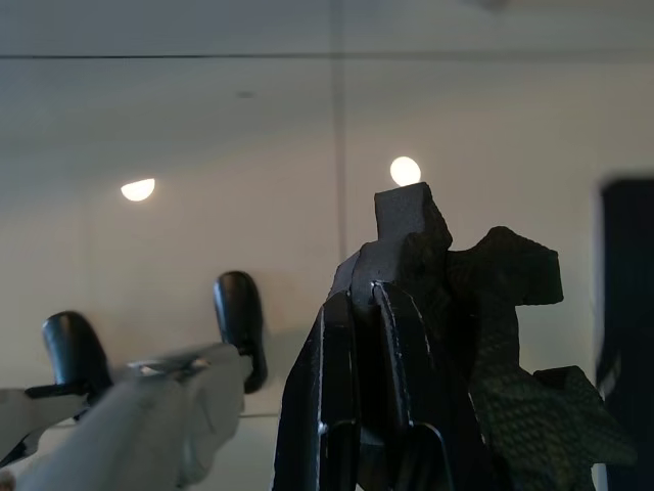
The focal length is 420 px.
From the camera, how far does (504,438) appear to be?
0.09 metres

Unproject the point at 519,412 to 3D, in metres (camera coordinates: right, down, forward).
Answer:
(0.046, 0.042, 0.099)

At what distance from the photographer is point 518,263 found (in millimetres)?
146

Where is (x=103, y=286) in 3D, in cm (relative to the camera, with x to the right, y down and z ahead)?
(-34.5, 7.3, 63.9)

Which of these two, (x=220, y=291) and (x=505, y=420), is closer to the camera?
(x=505, y=420)

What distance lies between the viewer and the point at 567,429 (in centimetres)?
10.0

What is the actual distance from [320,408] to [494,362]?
0.200 feet

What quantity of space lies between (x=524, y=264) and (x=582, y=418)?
0.177 feet

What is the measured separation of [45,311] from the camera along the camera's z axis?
63.1 cm

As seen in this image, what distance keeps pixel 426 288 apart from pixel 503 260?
0.125 ft

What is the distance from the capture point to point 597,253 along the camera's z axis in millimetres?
682

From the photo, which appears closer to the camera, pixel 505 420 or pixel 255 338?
pixel 505 420

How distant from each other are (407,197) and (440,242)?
24 mm

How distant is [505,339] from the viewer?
0.12 meters

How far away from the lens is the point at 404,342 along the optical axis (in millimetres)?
78

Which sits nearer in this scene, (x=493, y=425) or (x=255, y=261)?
(x=493, y=425)

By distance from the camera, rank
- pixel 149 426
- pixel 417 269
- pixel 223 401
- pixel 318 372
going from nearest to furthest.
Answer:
pixel 318 372 < pixel 417 269 < pixel 149 426 < pixel 223 401

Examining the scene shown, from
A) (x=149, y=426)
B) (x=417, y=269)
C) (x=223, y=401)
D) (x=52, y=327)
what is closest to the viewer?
(x=417, y=269)

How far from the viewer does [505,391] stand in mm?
102

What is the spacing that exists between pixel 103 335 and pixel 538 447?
672 millimetres

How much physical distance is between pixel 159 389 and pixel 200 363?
0.246 ft

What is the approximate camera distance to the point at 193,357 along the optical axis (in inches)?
14.31

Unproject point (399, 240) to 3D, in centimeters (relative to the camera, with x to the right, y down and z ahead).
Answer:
(2.3, 0.0, 13.0)
